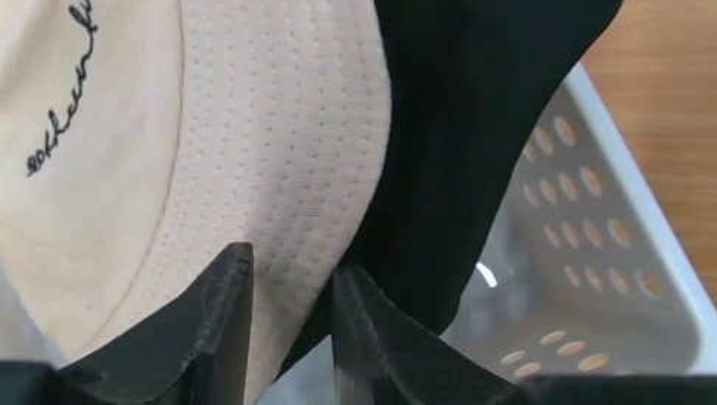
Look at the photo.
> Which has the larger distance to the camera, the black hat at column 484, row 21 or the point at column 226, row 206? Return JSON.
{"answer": "point at column 226, row 206"}
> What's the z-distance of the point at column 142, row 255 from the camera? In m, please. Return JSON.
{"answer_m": 0.170}
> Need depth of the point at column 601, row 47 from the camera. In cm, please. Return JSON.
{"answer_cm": 24.6}
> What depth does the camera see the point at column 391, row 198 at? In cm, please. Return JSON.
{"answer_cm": 14.7}
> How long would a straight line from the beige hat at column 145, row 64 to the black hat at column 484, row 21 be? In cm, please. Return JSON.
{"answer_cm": 8.5}
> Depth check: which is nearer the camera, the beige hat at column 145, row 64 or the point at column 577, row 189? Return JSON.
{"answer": "beige hat at column 145, row 64"}
